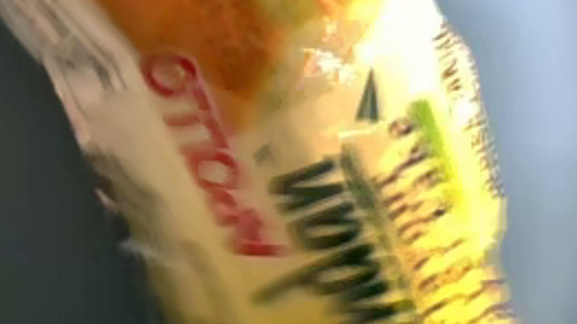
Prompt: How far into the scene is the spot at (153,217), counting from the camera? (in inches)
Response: 3.1 in

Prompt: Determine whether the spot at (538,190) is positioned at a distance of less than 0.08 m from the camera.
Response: nope

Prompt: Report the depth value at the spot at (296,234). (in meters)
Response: 0.078 m

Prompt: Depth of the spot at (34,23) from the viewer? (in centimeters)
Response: 7.5 cm

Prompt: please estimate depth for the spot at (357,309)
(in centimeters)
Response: 8.0 cm

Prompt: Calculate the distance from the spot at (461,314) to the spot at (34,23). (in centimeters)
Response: 5.7 cm

